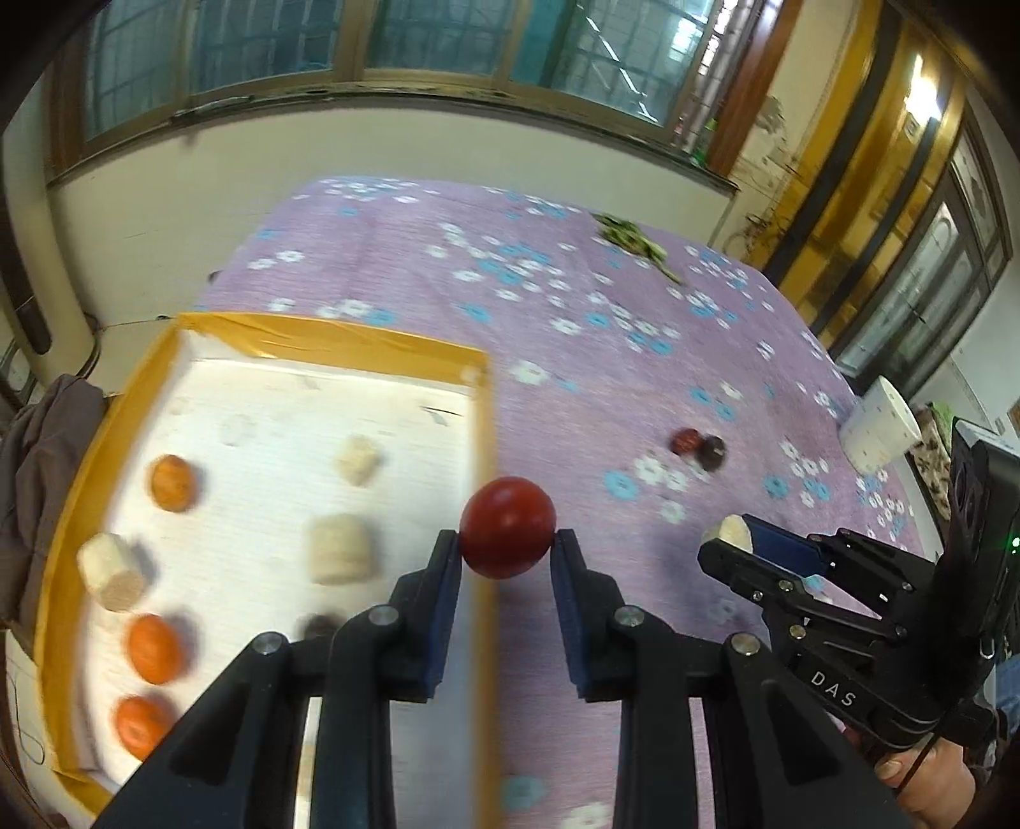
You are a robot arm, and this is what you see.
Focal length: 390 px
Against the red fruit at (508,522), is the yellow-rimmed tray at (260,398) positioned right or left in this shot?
left
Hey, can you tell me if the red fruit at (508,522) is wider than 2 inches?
nope
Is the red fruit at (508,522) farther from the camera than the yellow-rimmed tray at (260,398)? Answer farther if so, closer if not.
closer
